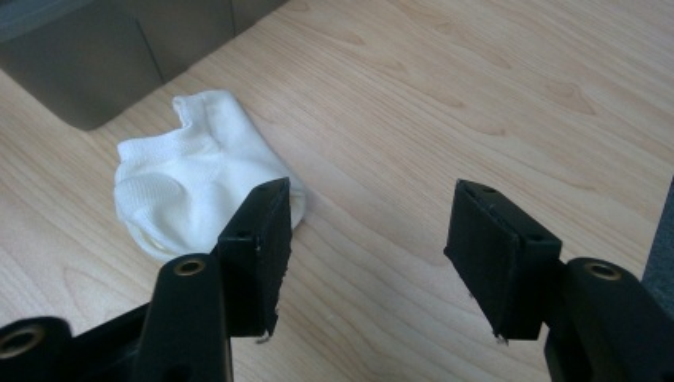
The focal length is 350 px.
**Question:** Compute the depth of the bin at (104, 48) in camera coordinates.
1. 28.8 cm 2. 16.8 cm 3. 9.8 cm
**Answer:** 2. 16.8 cm

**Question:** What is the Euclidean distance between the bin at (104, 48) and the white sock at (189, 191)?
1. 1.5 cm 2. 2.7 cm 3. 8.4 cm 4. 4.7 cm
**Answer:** 3. 8.4 cm

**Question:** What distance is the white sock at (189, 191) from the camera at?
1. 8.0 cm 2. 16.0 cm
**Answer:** 2. 16.0 cm

